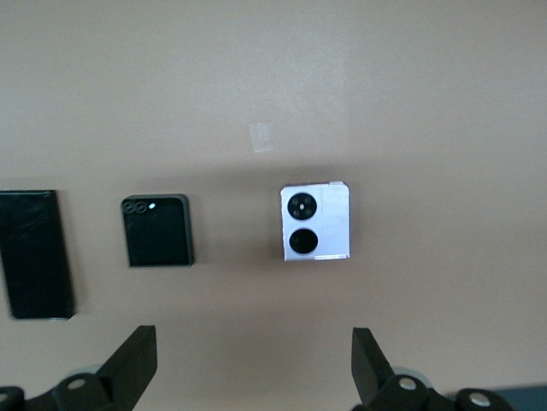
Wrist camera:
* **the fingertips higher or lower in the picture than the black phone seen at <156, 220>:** lower
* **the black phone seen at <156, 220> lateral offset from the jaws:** 0.125m left
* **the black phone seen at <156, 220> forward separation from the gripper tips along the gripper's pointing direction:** 0.214m
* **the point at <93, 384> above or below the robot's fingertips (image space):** below
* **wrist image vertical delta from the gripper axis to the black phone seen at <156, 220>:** 0.031m up
